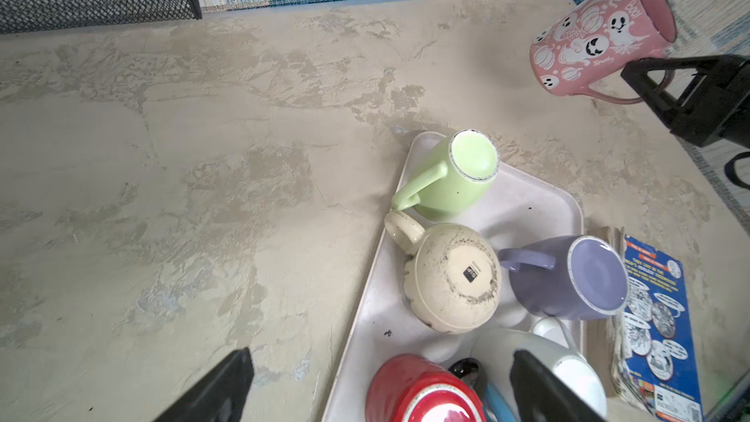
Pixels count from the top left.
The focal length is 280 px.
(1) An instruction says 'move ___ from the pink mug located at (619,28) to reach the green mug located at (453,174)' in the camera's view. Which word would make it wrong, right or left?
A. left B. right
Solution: B. right
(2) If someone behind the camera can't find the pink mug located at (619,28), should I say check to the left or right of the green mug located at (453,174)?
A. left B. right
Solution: B. right
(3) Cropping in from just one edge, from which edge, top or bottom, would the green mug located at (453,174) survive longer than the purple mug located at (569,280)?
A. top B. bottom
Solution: B. bottom
